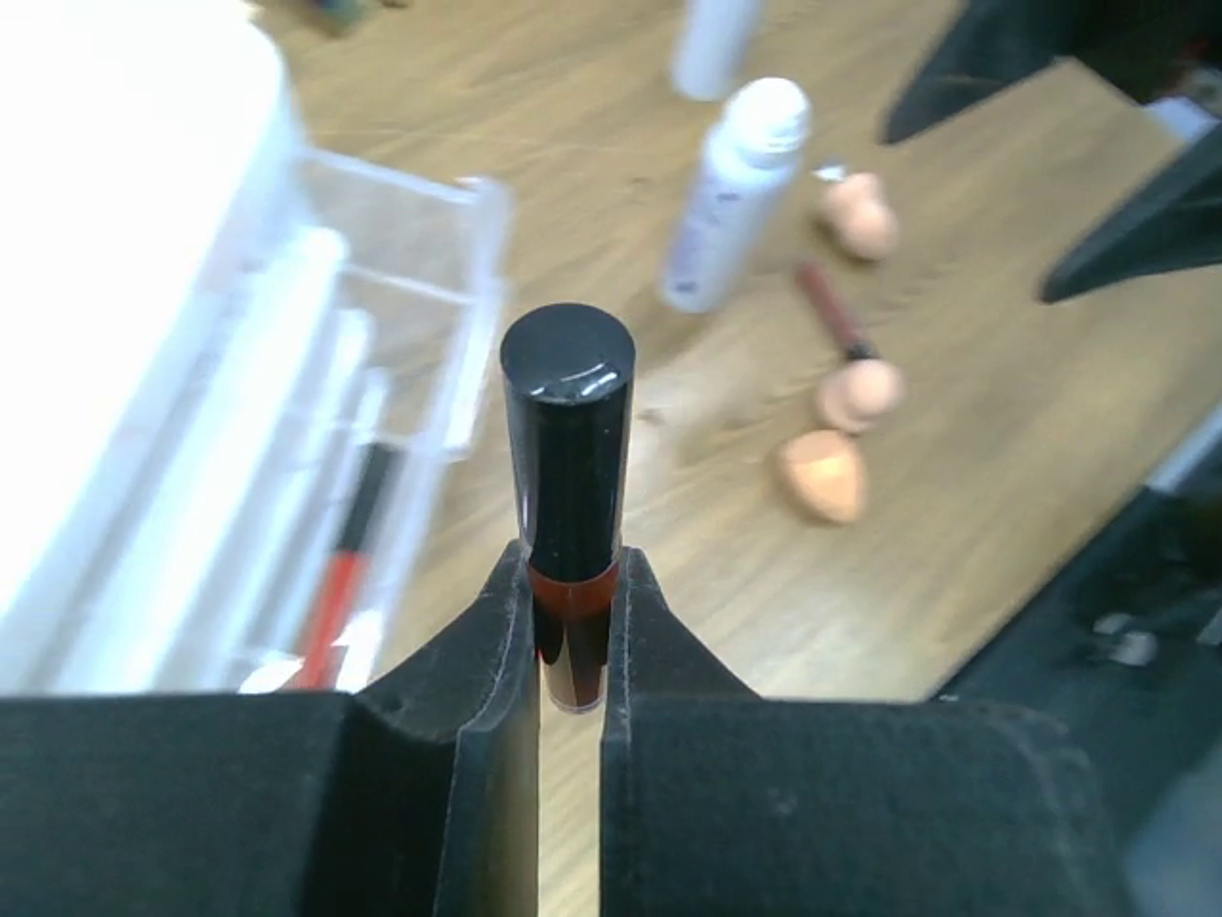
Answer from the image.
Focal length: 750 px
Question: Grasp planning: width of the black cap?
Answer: Roughly 1.3 centimeters

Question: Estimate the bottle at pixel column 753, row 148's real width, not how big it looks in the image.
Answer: Roughly 4.1 centimeters

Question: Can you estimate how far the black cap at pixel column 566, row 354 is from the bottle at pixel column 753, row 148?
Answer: Roughly 29.1 centimeters

